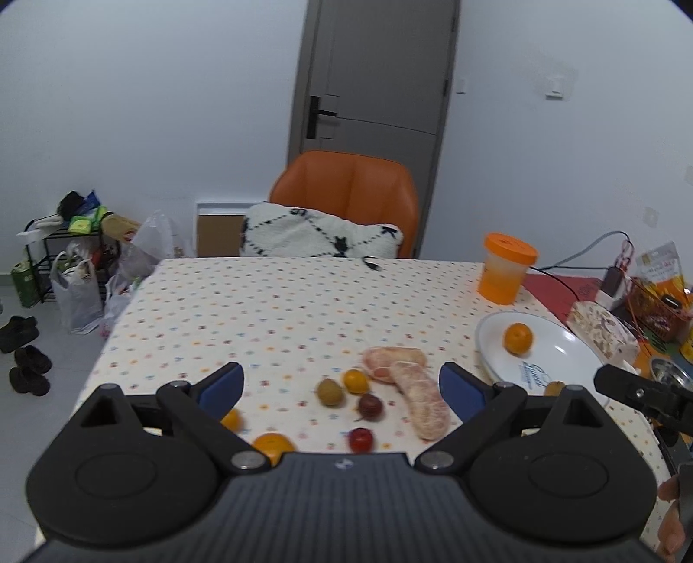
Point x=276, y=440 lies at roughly 0.22 m from the camera.
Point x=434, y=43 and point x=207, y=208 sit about 1.59 m from each other.
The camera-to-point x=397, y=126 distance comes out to 1.62 m.
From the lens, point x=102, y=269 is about 1.40 m away.
